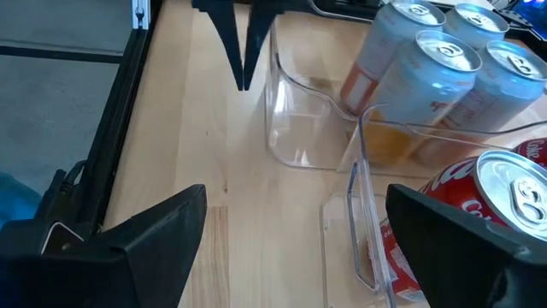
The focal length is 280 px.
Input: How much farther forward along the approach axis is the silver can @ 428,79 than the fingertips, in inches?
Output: 5.8 inches in the pointing direction.
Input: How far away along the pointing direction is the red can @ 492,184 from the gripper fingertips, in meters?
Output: About 0.041 meters along the axis.
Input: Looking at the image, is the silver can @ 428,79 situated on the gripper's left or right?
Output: My answer: right.
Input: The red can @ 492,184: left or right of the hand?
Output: I'd say right.
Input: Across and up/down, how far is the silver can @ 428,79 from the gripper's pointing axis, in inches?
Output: You'd move 4.7 inches to the right and 1.3 inches up.
